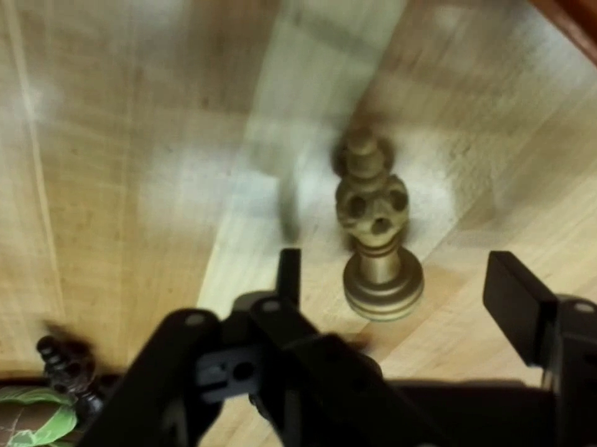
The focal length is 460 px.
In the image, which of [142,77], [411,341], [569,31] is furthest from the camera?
[411,341]

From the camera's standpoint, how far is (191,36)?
10.4cm

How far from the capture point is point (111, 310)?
19.8 cm

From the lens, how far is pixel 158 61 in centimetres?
10.9

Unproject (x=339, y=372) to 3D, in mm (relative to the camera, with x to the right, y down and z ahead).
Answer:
(8, 29, 88)

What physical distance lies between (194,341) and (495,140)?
0.318 ft

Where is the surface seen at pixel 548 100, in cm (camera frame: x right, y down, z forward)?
(6.5, -3.2, 11.7)

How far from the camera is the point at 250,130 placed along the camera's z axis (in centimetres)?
12.5

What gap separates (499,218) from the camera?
15.4cm

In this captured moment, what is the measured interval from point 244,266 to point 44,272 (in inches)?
2.96

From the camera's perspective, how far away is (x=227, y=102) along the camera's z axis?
0.388 feet

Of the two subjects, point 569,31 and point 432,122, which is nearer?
point 569,31

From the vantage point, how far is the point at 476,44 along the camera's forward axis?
0.11 m

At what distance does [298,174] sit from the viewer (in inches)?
5.43

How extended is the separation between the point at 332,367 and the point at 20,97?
0.330 feet

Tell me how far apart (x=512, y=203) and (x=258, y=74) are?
0.304 feet

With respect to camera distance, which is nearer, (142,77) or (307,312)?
(142,77)

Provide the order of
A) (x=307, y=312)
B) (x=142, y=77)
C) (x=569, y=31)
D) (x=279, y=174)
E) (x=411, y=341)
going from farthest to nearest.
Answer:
(x=411, y=341) → (x=307, y=312) → (x=279, y=174) → (x=142, y=77) → (x=569, y=31)

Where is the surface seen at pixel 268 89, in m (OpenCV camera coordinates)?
(-0.008, -0.034, 0.115)

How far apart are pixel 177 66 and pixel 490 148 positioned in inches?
3.46

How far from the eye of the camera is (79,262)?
171mm

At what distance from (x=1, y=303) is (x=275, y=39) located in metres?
0.16
